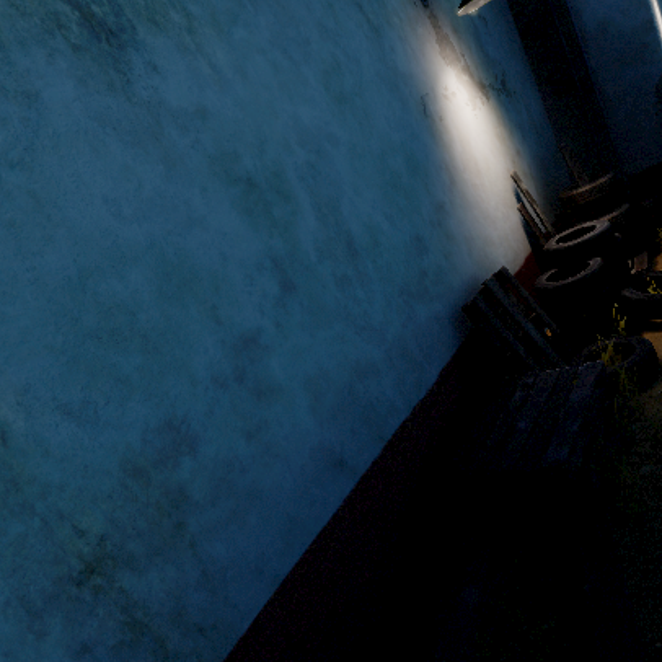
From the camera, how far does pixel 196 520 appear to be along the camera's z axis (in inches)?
88.4

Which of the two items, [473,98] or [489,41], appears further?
[489,41]

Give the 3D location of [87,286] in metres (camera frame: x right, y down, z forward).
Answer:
(-0.93, -0.17, 2.18)

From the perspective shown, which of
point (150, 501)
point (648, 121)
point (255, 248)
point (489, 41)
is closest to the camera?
point (150, 501)

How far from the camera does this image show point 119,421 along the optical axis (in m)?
2.13

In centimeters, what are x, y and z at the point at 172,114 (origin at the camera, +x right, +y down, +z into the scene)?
(-74, -103, 267)

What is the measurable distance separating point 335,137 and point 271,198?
2.84 ft

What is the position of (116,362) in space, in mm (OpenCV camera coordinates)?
(-826, 132, 2181)

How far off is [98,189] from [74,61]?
559mm

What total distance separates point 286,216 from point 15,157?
1303mm

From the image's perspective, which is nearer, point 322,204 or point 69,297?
point 69,297

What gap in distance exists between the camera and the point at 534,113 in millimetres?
7063

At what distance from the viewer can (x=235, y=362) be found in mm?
2575

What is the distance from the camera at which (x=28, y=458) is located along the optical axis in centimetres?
190

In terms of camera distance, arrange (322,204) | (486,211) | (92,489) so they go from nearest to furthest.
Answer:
(92,489) → (322,204) → (486,211)

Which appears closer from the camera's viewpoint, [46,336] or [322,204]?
[46,336]

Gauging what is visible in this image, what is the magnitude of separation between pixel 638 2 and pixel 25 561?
27.6 ft

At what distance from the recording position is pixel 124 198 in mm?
2384

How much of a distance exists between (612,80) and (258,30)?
19.4 feet

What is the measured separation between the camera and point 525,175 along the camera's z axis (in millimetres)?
6248

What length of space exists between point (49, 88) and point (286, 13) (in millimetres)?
1829

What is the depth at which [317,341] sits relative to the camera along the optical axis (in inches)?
118

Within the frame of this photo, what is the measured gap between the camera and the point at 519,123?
6498 millimetres
